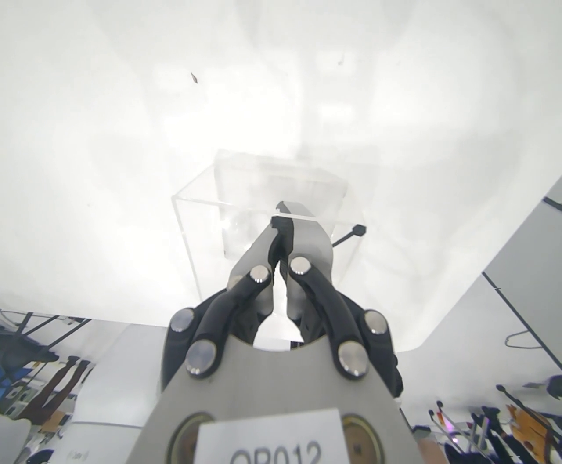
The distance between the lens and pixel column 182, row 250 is 17.7 centimetres.
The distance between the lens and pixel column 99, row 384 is 39.7 centimetres.
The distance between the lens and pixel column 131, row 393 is 40.3 centimetres.
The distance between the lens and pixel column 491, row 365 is 179.6 centimetres.
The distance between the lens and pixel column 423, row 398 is 250.4 centimetres.
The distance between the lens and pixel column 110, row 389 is 39.2 centimetres.
